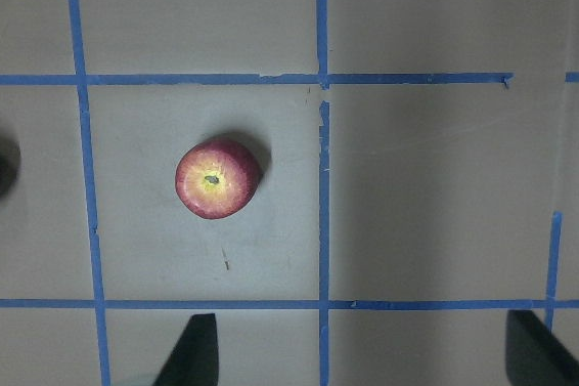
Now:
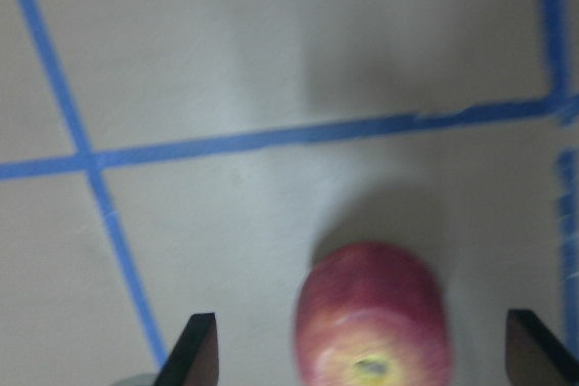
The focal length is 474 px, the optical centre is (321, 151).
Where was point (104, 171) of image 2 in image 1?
[89, 87]
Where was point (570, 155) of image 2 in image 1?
[326, 105]
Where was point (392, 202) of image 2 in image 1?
[241, 120]
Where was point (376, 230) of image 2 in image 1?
[232, 136]
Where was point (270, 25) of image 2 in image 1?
[192, 22]
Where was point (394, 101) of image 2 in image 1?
[246, 68]
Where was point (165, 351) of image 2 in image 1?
[98, 205]
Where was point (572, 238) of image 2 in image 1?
[324, 149]
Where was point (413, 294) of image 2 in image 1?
[240, 154]
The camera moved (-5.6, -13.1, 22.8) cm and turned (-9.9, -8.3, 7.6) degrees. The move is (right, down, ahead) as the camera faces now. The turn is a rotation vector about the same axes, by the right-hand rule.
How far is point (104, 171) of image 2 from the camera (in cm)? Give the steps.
Same point in image 1: (89, 87)
Lens distortion: small
Corrected for the turn = (89, 87) rotated by (9.9, 8.3, -7.6) degrees = (152, 34)
Parallax in y = 34 - 171 = -137 px
Pixels from centre = 34 - 151 = -117 px
Depth = (focal length * move down - pixels from centre * move ahead) / parallax = (474 * (-13.1) - (-117) * 22.8) / (-137) = (-6209.4 - (-2667.6)) / (-137) = -3541.8 / (-137) = 25.9 cm
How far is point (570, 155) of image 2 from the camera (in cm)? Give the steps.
Same point in image 1: (326, 105)
Lens distortion: small
Corrected for the turn = (326, 105) rotated by (9.9, 8.3, -7.6) degrees = (384, 14)
Parallax in x = 384 - 570 = -186 px
Pixels from centre = 384 - 321 = 63 px
Depth = (focal length * move right - pixels from centre * move ahead) / parallax = (474 * (-5.6) - 63 * 22.8) / (-186) = (-2654.4 - 1436.4) / (-186) = -4090.8 / (-186) = 22.0 cm
